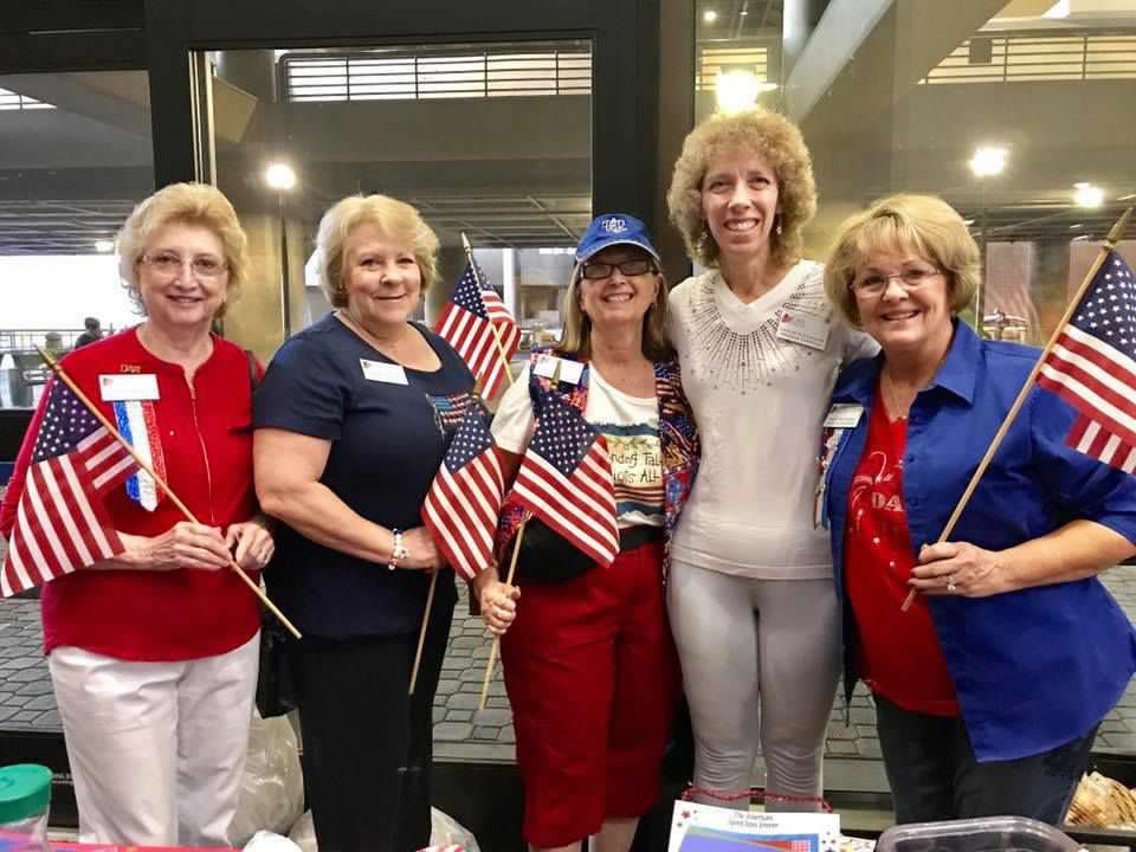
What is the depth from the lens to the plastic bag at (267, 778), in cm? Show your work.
Edge pixels: (266, 718), (242, 845)
Physical span parallel to the image plane ≈ 37.9 cm
Span in pixels = √((266 − 242)² + (845 − 718)²) = 129 px
Focal length ≈ 870 px
Distance from the camera = focal length × physical span / span in pixels = 870 × 37.9 / 129 = 255.6 cm
